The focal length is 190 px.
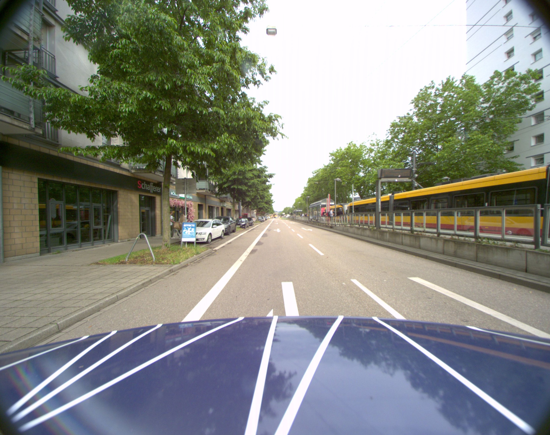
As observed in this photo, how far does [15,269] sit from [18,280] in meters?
1.74

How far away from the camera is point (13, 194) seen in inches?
260

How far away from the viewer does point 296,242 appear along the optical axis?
12.0 meters

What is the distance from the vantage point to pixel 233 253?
9.05 metres

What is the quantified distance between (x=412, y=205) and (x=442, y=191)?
6.35m

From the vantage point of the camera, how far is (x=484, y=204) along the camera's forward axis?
1028cm

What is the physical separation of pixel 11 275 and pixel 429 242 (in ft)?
42.3

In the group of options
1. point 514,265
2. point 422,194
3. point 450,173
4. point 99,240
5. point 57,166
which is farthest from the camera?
point 450,173

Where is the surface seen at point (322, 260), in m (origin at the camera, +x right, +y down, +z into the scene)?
(1.69, 1.49, 7.12)

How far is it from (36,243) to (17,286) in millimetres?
3816

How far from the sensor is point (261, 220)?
5503 cm

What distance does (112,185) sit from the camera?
10.4 metres

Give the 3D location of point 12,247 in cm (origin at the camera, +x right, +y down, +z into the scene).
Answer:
(-895, 95, 655)

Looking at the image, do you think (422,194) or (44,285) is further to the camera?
(422,194)

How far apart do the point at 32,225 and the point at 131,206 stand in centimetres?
495

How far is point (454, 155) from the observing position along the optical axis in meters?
24.9

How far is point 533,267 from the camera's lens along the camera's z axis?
3.93 m

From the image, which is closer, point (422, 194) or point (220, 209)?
point (422, 194)

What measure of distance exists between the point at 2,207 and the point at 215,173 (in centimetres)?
759

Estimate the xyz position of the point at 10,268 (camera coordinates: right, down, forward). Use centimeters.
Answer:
(-853, 155, 620)

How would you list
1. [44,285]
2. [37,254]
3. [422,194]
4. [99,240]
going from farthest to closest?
[422,194] > [99,240] > [37,254] > [44,285]

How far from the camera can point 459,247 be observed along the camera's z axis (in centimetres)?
552

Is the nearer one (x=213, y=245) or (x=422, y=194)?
(x=213, y=245)
